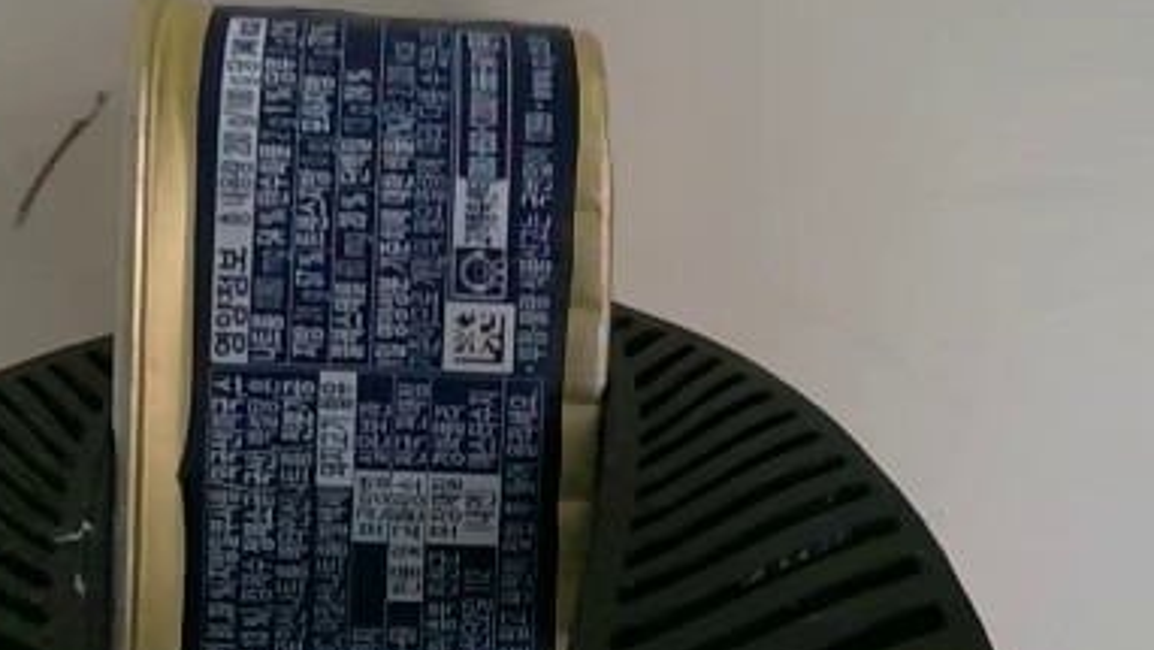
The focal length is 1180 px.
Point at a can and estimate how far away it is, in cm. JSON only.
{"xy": [364, 343], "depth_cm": 11.3}
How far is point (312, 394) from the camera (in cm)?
11.2
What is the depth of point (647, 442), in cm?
11.0
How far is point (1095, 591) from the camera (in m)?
0.197
